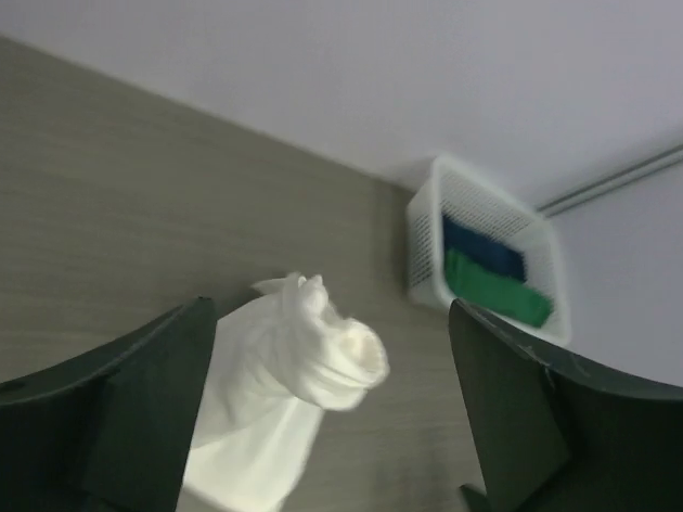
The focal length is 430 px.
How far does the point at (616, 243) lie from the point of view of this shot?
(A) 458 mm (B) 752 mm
B
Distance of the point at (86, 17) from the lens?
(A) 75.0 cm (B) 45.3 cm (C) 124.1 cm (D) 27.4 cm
B
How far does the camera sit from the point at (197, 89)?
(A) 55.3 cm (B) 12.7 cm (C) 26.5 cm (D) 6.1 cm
A
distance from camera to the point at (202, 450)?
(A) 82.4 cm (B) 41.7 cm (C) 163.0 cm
B
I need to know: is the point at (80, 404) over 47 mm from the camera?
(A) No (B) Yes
B
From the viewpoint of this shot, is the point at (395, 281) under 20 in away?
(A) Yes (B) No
B
